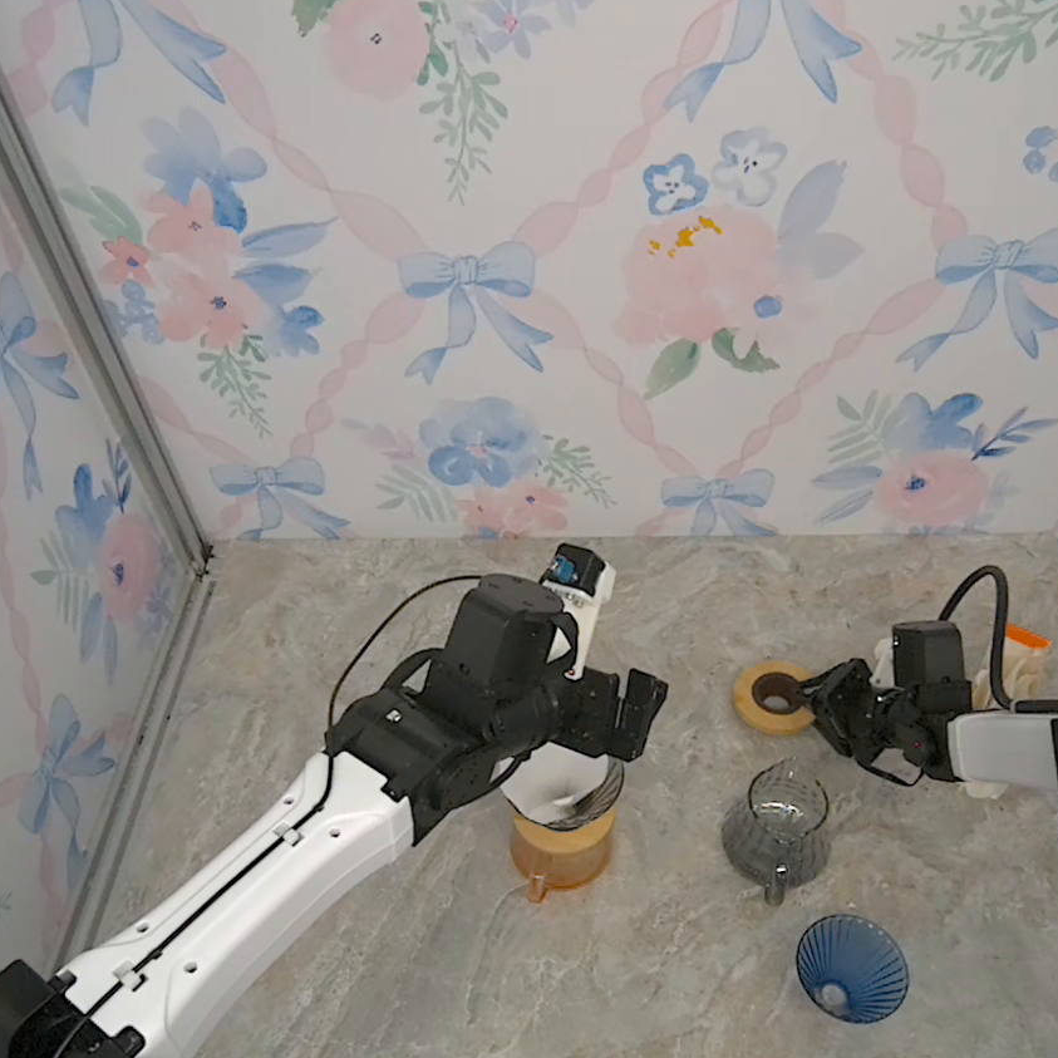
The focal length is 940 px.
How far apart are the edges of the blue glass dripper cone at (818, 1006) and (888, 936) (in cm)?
10.0
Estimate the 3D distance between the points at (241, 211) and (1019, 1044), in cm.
107.7
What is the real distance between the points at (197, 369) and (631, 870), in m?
0.733
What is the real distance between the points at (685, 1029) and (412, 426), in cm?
73.3
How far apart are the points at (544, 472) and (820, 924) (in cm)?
63.8
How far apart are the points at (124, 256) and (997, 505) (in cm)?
106.5
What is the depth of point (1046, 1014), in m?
0.858
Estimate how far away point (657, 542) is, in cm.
124.4
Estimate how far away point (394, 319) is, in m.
1.015
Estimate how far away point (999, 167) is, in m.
0.900
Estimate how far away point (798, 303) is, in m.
1.010
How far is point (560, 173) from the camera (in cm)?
90.9
